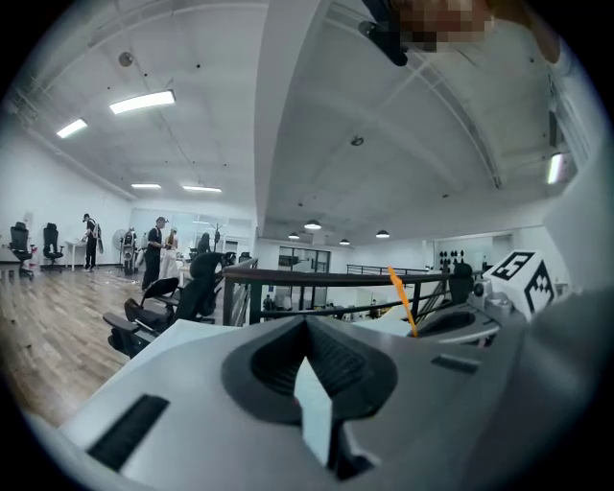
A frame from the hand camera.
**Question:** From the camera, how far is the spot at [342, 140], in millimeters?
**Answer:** 2608

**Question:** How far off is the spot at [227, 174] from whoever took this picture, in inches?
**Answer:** 165.9

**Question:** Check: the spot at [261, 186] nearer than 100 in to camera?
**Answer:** yes

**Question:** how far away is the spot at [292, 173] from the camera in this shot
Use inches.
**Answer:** 153.6

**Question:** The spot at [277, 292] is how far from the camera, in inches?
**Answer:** 317.6

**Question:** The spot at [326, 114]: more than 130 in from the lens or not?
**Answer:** no

